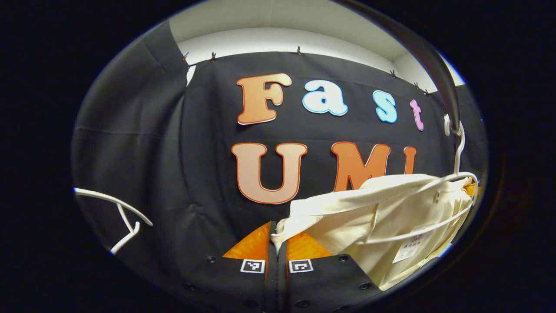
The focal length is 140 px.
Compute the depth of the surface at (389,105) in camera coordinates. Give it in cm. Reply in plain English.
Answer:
The range from the camera to the surface at (389,105) is 54.4 cm.
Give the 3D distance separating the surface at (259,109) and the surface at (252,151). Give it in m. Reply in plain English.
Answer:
As the crow flies, the surface at (259,109) to the surface at (252,151) is 0.218 m.
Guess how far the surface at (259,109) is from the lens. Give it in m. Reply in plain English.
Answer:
From the lens, the surface at (259,109) is about 0.589 m away.
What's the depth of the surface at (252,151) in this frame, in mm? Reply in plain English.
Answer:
The surface at (252,151) is at a depth of 558 mm.
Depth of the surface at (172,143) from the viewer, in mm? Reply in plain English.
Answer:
The depth of the surface at (172,143) is 461 mm.
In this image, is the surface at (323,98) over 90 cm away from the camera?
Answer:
No.
